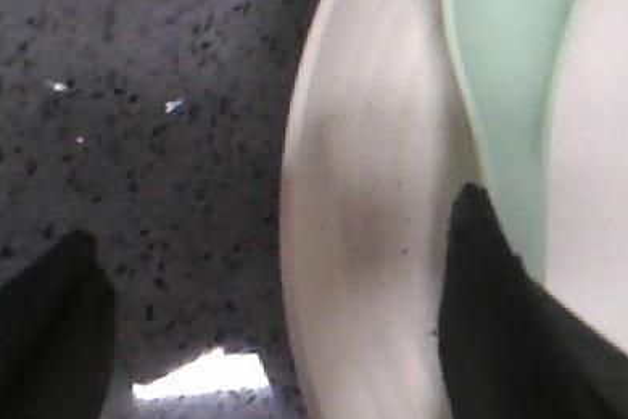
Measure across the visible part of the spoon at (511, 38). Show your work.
Physical span ≈ 2.8 cm
Opposite edges: (445, 29), (562, 46)
Apparent span = √((562 - 445)² + (46 - 29)²) = 118 px
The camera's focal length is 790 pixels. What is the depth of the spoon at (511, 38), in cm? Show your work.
Distance = focal length × physical span / apparent span = 790 × 2.8 / 118 = 18.7 cm
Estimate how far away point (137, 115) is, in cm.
17.6
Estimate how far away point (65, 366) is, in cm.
9.6
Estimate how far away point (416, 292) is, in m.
0.18
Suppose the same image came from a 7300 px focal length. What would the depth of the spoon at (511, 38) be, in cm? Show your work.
Distance = focal length × physical span / apparent span = 7300 × 2.8 / 118 = 173.2 cm
